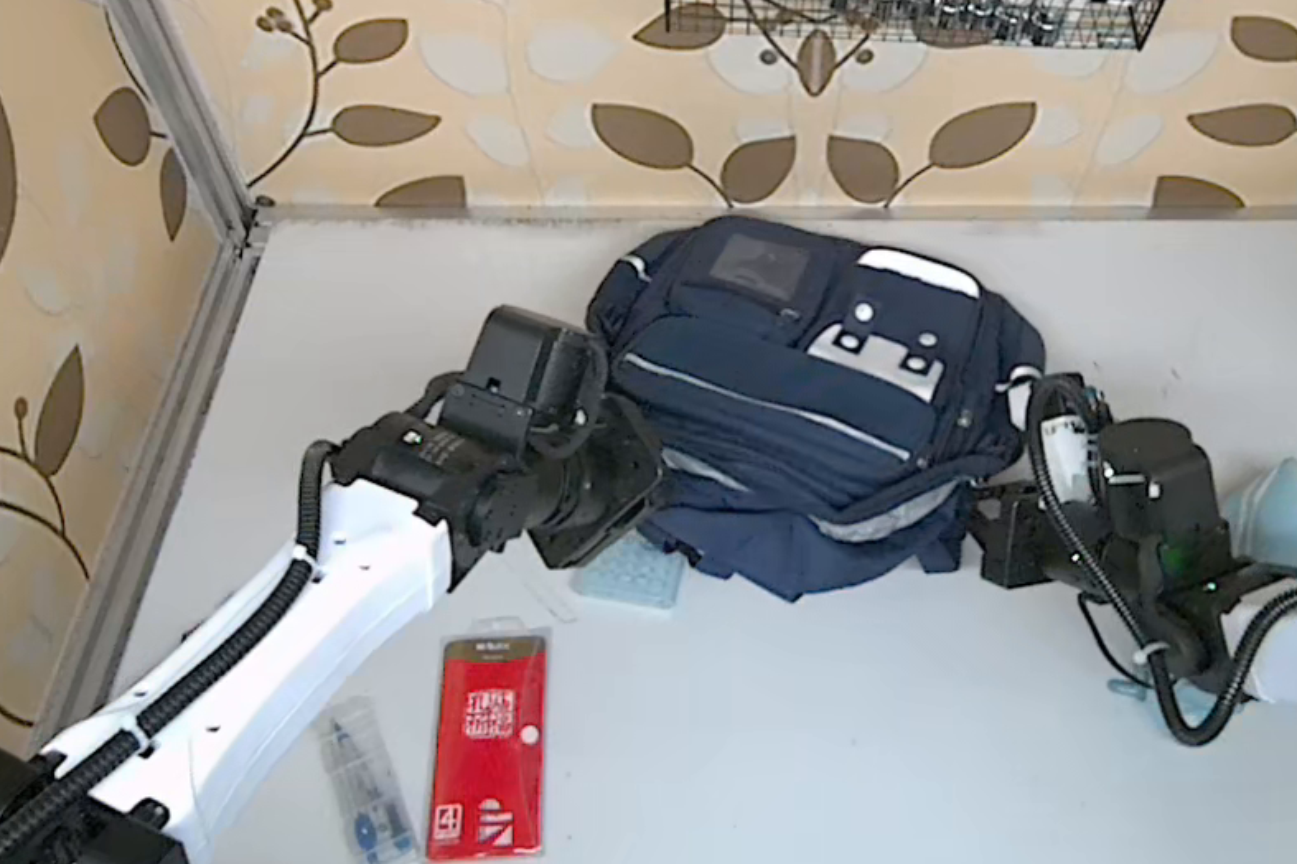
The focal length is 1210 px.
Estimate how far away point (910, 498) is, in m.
0.835
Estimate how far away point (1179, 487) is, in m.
0.718
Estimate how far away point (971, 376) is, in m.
1.010
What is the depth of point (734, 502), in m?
0.839
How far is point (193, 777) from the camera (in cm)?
44.1
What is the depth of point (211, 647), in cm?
48.7
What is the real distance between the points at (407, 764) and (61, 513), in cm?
36.5
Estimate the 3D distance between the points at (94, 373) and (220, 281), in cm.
25.0
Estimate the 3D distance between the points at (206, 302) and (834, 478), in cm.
73.0
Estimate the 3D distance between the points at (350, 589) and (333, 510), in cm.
5.5
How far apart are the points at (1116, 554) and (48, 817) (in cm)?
59.8
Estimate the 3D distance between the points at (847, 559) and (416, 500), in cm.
35.9
